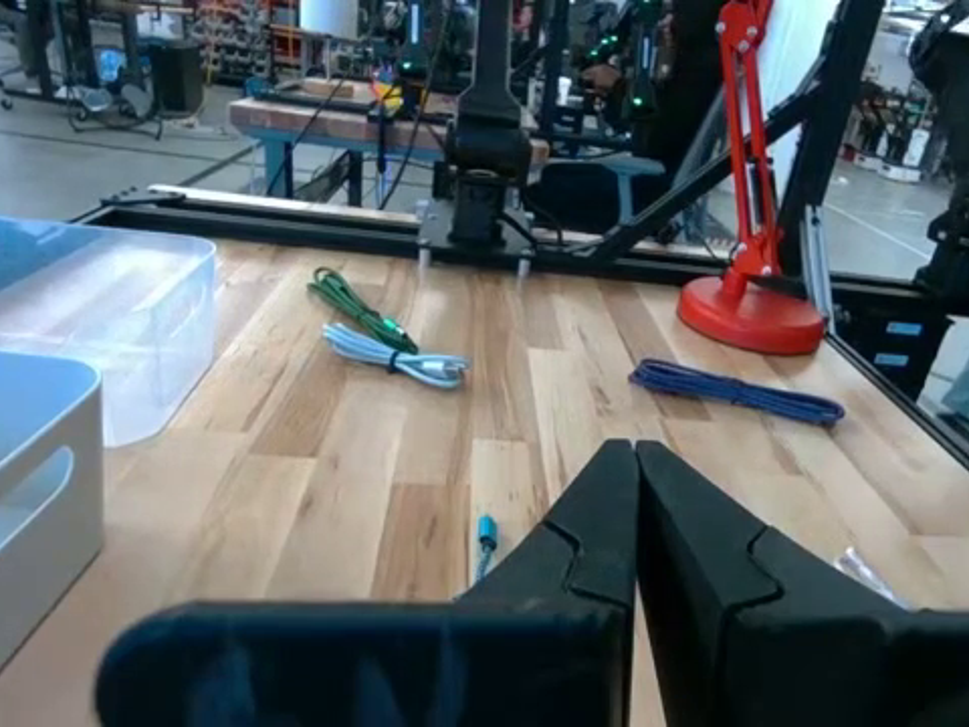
Prompt: Is the gripper to the left of the white bin @ x=11, y=402 in the image? Yes or no?
Response: no

Prompt: If the end effector travels 40 cm straight along where it's pointed, does it stop short of the white bin @ x=11, y=402? Yes or no?
Response: no

